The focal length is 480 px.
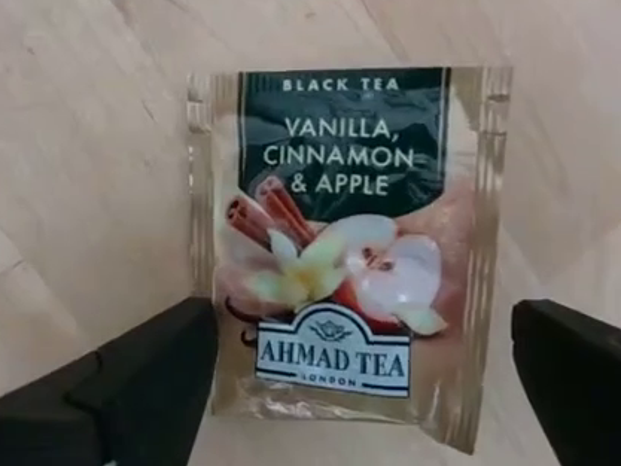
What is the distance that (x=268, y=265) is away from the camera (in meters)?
0.092

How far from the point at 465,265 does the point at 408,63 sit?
0.139 ft

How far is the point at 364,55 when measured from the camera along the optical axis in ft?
0.312

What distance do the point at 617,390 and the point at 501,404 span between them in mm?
43

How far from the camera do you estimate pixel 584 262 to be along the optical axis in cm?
10.9

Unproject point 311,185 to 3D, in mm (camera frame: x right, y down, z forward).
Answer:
(0, -9, 89)

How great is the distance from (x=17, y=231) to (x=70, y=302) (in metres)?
0.016

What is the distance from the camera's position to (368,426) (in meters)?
0.105

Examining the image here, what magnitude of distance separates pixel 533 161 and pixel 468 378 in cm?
4.9

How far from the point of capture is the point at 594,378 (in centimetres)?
7.5

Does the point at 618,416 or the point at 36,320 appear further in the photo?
the point at 36,320

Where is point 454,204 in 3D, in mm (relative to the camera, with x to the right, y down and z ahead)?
(26, -5, 87)

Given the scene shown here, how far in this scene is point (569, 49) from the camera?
4.01 inches

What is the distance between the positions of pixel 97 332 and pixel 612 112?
119mm

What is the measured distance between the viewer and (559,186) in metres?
0.105

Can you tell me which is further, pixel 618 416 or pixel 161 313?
pixel 161 313

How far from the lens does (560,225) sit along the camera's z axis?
0.350 feet

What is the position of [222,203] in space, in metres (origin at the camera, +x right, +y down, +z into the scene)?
(-0.017, -0.006, 0.092)

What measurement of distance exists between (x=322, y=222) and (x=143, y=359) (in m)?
0.038

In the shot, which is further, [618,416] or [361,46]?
[361,46]

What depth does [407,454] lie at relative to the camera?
107 mm
